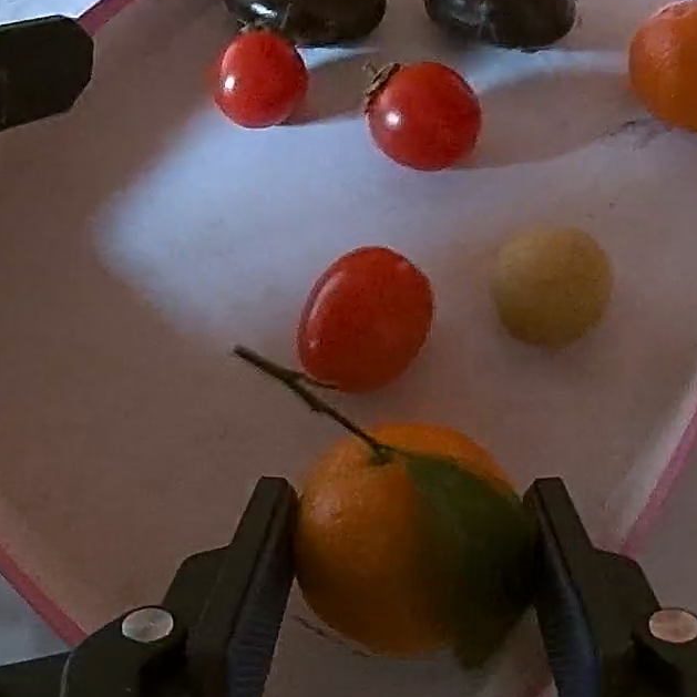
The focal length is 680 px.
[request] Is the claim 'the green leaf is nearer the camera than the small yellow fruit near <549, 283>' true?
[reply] Yes
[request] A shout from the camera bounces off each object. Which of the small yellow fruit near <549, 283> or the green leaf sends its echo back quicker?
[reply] The green leaf
